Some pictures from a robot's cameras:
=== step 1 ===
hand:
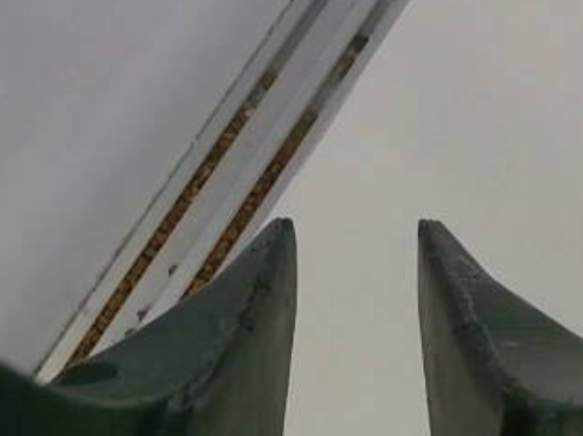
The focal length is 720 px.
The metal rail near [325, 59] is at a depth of 39.3 centimetres.
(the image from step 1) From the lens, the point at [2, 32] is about 22.5 centimetres away.
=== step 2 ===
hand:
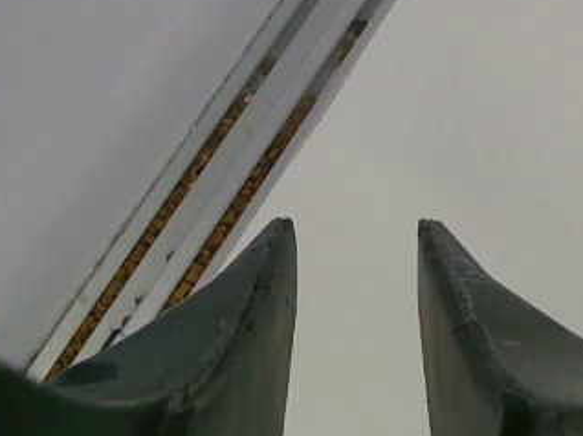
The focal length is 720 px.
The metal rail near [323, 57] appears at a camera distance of 38.4 centimetres.
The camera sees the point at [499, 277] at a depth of 34.0 centimetres.
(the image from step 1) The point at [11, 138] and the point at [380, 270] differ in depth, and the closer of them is the point at [11, 138].
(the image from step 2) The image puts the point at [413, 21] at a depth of 36.3 centimetres.
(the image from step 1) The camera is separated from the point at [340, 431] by 34.6 centimetres.
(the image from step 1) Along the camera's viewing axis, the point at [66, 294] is 39.3 centimetres out.
